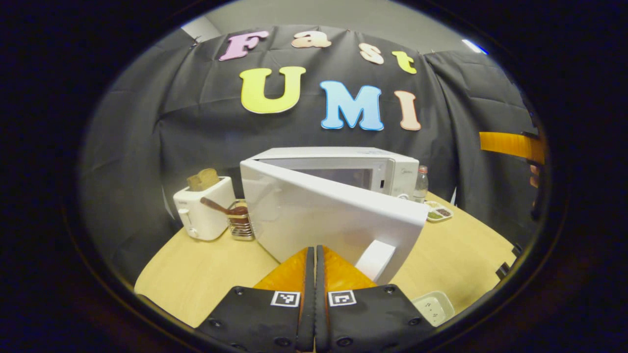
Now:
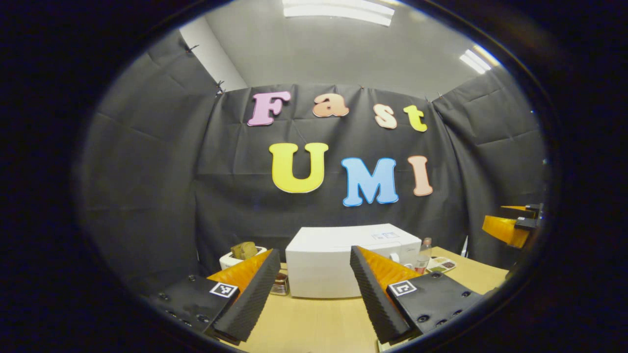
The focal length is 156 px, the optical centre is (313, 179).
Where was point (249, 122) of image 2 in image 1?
[221, 58]
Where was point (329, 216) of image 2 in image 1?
[305, 139]
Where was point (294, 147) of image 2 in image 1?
[267, 71]
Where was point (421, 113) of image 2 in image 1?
[411, 60]
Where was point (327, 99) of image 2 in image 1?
[308, 35]
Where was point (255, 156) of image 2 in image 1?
[224, 84]
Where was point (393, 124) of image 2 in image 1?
[380, 61]
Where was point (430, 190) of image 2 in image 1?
[418, 126]
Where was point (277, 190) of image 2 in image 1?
[246, 113]
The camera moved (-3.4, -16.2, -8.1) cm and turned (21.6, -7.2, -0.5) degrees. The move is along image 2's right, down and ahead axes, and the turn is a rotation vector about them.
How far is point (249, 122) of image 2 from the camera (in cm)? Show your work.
In image 1: (221, 58)
Lens distortion: too large to triangulate
Estimated depth ≈ 97.4 cm
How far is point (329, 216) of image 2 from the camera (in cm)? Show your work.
In image 1: (305, 139)
Lens distortion: too large to triangulate
Estimated depth ≈ 88.3 cm
